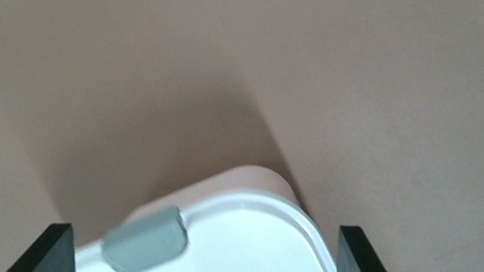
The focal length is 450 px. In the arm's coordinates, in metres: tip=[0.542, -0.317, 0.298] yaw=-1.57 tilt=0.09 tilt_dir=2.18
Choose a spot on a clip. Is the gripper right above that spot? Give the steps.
Clip: at (145, 237)
Going straight down, the gripper lands at: (245, 99)
Error right in the picture ≈ -0.066 m
Error up in the picture ≈ -0.072 m
Picture right, in the arm's axes = (cos(yaw), sin(yaw)) = (cos(-1.57), sin(-1.57)) = (0.001, -1.000)
Picture up, in the arm's axes = (-sin(yaw), cos(yaw)) = (1.000, 0.001)
Move = error right × picture right + error up × picture up = -0.066 × (0.001, -1.000) + (-0.072) × (1.000, 0.001) = (-0.072, 0.066) m
New position = tip + move = (0.542, -0.317) + (-0.072, 0.066) = (0.470, -0.251) m
Distance to move = √((-0.072)² + 0.066²) = 0.098 m
Lined up (within 0.02 m)? 0.098 ≥ 0.02, so no
